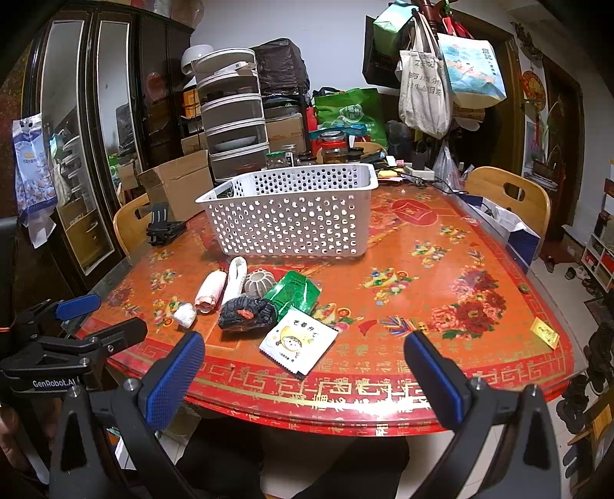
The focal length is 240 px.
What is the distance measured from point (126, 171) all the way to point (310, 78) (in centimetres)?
149.5

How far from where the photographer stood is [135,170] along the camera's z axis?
4.180 feet

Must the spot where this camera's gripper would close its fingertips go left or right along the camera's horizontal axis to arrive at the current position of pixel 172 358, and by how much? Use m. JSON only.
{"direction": "left", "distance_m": 0.056}

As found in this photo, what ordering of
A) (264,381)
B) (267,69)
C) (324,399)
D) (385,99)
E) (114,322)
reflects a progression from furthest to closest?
(385,99) → (267,69) → (114,322) → (264,381) → (324,399)

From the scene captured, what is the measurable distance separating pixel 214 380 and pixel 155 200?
2.011ft

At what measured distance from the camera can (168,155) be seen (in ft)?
3.69

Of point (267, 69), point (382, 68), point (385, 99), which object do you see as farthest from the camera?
point (385, 99)

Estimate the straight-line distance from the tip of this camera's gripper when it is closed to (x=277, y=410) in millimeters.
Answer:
123

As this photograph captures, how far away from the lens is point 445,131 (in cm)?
74.3

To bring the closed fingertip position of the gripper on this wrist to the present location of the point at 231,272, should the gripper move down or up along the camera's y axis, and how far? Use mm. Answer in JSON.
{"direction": "up", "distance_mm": 24}

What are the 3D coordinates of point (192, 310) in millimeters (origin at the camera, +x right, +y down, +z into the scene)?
(-155, 65, 296)

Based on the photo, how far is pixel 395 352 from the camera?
0.747ft

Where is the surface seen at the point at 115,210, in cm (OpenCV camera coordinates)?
(-83.7, -23.3, 77.9)

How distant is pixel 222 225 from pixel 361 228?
9.18 inches

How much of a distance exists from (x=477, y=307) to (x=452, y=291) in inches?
1.80

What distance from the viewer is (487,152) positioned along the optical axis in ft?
2.77

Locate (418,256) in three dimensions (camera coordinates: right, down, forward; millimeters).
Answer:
(192, -12, 369)

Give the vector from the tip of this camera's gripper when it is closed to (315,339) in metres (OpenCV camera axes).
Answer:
(0.010, 0.044, 0.112)

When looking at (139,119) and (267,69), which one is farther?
(267,69)

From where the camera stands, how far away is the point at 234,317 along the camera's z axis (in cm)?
25.5

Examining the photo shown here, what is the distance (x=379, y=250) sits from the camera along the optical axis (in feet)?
1.31

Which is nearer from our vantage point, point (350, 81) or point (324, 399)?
point (324, 399)

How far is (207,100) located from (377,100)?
91.6 cm

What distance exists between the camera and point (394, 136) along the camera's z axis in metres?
1.16

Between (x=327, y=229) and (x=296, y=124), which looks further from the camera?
(x=296, y=124)

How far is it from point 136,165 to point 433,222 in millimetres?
1781

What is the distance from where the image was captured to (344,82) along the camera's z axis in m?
1.22
